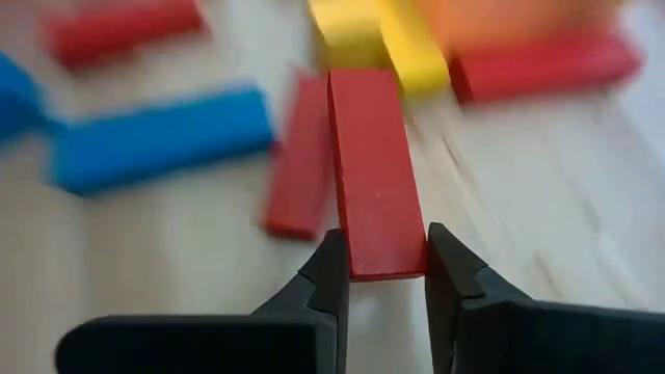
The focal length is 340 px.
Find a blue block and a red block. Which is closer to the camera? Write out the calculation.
Blue block: pixel (114, 151), depth ≈ 13.7 cm
Red block: pixel (377, 192), depth ≈ 10.7 cm
Depths: 10.7 < 13.7
Closer to the camera: red block
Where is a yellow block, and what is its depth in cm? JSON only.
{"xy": [411, 47], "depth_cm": 15.9}
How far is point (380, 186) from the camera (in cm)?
10.8
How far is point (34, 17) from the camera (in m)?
0.18
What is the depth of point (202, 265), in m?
0.13
